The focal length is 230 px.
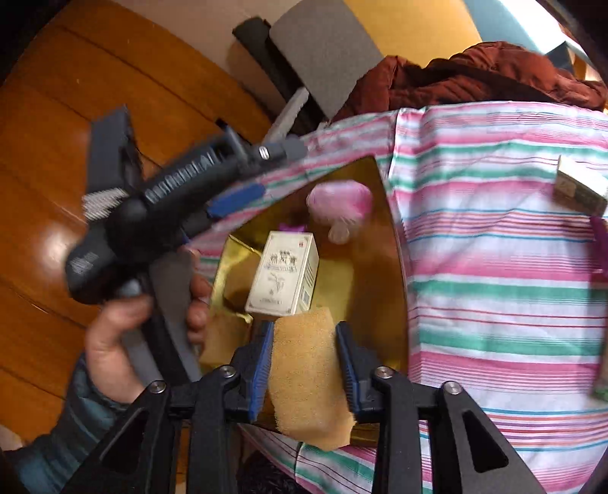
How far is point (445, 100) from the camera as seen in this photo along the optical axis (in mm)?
290

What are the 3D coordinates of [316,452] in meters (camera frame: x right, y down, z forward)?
(0.014, 0.184, 0.177)

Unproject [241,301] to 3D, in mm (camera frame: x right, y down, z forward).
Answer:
(-92, 54, 342)

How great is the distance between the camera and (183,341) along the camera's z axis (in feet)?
0.443

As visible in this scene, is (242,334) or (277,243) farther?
(242,334)

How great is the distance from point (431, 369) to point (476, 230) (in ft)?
0.439

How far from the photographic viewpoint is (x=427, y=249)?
20.3cm

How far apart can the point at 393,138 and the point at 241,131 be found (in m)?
1.117

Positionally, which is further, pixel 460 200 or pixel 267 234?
pixel 267 234

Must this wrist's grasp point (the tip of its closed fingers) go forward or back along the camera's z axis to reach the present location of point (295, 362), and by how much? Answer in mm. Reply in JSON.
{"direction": "back", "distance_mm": 21}

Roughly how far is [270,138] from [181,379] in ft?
2.524

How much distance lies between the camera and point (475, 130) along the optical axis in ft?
0.677

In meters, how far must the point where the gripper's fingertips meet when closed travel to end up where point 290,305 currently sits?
0.091

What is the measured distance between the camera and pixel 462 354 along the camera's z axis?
0.472 feet

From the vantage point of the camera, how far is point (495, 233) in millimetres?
160

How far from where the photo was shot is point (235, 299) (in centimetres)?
34.1

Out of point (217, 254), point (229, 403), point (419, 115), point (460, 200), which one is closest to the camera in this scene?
point (229, 403)

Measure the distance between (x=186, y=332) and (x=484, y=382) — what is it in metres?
0.222

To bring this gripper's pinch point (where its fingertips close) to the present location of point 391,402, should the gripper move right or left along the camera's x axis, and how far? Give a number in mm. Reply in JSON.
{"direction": "right", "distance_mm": 26}

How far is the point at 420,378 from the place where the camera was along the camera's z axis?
154 mm

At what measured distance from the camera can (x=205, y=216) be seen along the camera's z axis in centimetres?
20.3

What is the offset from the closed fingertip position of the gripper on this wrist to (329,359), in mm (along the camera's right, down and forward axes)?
(11, 8, -25)

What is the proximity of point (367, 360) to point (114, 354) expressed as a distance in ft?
0.458

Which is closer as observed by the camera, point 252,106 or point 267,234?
point 267,234

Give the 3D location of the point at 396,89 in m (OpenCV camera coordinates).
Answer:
(0.209, -0.395, 0.379)

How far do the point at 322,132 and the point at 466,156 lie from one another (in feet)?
1.081

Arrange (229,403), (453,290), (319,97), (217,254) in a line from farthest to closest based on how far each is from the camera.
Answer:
(319,97), (217,254), (453,290), (229,403)
